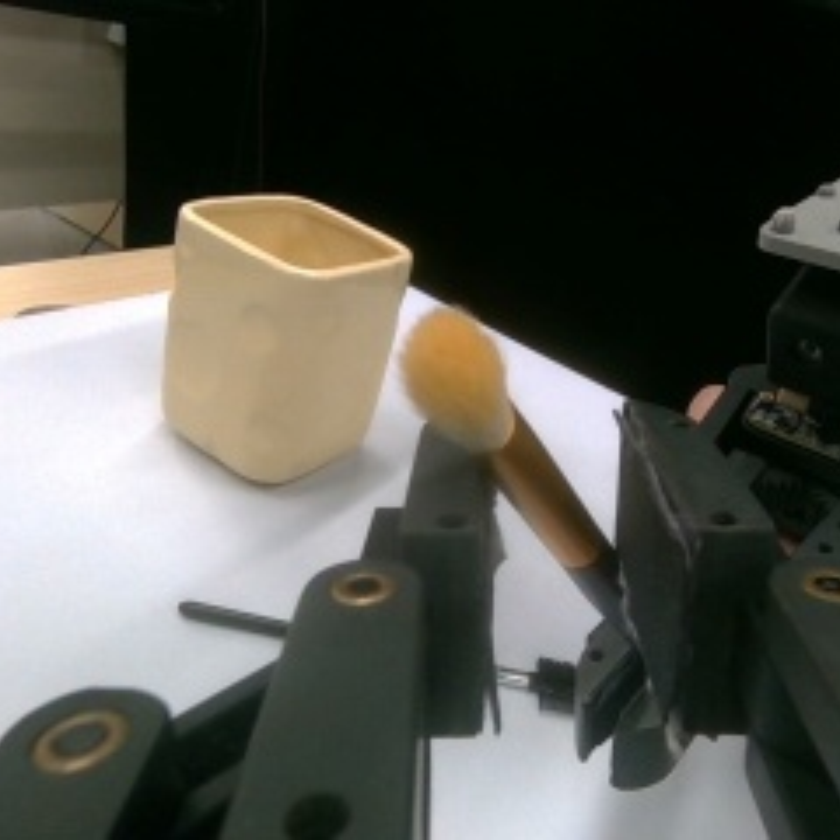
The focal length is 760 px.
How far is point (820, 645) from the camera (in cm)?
6.1
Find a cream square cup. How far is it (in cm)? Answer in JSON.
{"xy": [288, 274], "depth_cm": 29.4}
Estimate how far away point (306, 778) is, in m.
0.048
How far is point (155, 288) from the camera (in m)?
0.523
